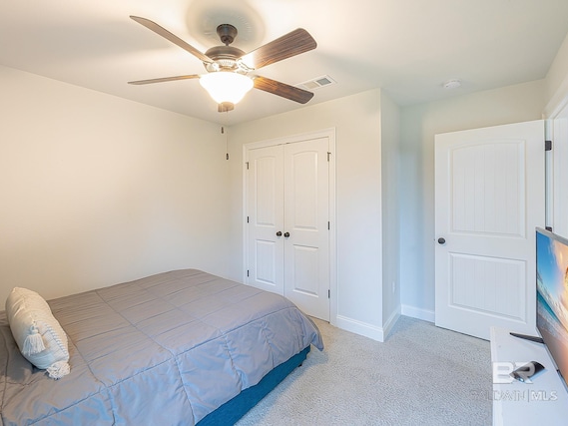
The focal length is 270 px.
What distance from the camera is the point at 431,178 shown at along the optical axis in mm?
3023

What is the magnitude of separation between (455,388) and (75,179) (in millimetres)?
3516

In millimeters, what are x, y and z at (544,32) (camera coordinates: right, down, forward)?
(1629, -1134, 1798)

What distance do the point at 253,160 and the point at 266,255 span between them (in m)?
1.28

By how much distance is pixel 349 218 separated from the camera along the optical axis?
2.83 meters

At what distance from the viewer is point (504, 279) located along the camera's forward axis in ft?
8.52

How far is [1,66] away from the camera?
6.55 ft

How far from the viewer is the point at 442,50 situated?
1.97 m

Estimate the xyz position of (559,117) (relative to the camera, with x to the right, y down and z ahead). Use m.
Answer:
(2.14, -0.75, 2.24)

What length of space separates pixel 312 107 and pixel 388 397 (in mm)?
2705

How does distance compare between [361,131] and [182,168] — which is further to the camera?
[182,168]

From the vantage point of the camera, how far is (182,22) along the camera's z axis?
1569 millimetres

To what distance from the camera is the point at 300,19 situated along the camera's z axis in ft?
5.22

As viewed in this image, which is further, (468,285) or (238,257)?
(238,257)

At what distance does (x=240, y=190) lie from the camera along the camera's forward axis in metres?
3.76

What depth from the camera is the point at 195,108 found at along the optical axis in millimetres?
3045

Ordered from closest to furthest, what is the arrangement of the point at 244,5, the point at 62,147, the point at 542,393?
the point at 542,393
the point at 244,5
the point at 62,147

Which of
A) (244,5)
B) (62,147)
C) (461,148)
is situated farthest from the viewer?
(461,148)

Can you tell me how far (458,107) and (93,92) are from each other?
141 inches

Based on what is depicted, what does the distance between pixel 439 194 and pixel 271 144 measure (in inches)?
76.4

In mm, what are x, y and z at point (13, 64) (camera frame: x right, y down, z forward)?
(-2080, -1143, 1991)

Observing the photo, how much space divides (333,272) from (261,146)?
5.89 feet

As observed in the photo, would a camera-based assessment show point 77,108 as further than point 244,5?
Yes
